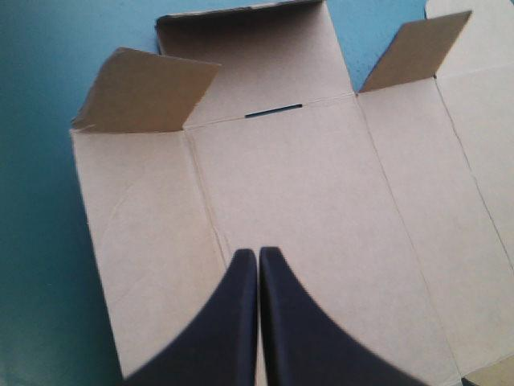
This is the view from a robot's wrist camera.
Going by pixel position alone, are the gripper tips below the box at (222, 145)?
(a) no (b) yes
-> (b)
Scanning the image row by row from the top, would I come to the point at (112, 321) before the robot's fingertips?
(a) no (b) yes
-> (a)
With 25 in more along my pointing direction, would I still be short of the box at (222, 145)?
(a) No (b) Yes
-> (a)
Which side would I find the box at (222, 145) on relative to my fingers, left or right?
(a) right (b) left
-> (b)
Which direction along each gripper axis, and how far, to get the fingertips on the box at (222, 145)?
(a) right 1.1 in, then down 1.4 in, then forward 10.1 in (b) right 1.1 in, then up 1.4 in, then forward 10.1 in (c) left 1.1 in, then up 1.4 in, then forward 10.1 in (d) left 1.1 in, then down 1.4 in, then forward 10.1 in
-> (d)
